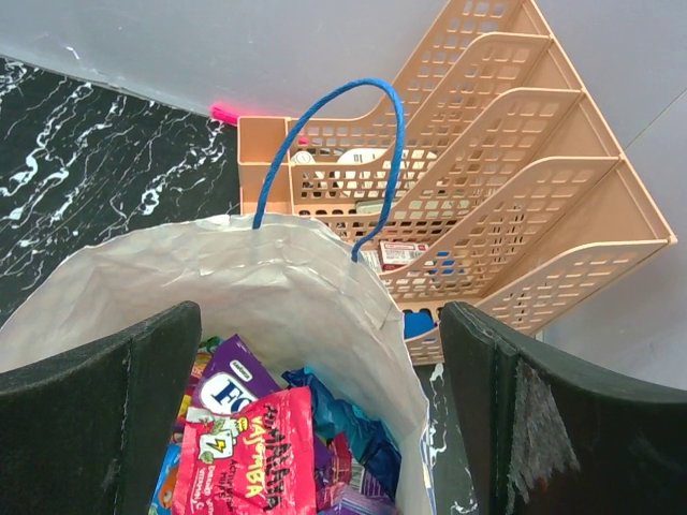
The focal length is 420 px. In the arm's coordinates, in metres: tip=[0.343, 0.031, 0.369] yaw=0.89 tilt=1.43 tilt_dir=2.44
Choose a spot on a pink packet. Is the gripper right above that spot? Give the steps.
Pink packet: pixel (249, 452)
Going straight down, the gripper lands at: (295, 420)
Gap right in the image ~ -0.032 m
Gap up in the image ~ -0.021 m
Image right, in the arm's axes = (cos(yaw), sin(yaw)) = (cos(0.89), sin(0.89)) = (0.629, 0.777)
Image up, in the arm's axes = (-sin(yaw), cos(yaw)) = (-0.777, 0.629)
Move = gap right * image right + gap up * image up = -0.032 * (0.629, 0.777) + (-0.021) * (-0.777, 0.629) = (-0.004, -0.038) m
New position = tip + move = (0.343, 0.031) + (-0.004, -0.038) = (0.339, -0.007) m
Length of the move = sqrt((-0.004)**2 + (-0.038)**2) = 0.038 m
Lined up (within 0.02 m)? 0.038 >= 0.02, so no
